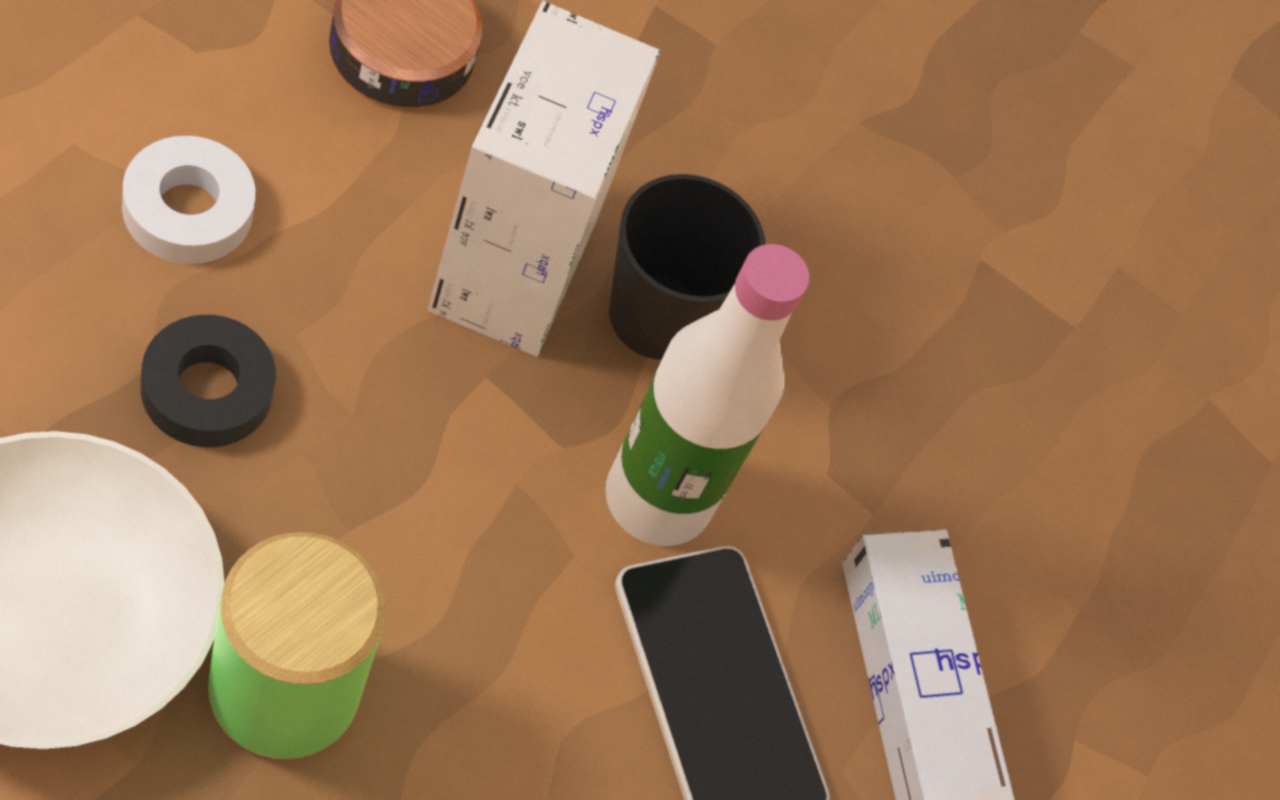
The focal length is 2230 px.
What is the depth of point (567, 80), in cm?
111.5
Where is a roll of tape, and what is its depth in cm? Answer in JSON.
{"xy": [179, 228], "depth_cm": 118.9}
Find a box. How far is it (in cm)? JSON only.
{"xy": [540, 176], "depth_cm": 108.5}
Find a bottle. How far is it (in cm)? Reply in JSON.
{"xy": [707, 405], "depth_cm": 105.9}
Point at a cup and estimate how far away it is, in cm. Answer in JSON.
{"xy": [679, 253], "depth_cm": 124.4}
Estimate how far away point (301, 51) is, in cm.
128.3
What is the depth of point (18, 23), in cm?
125.0
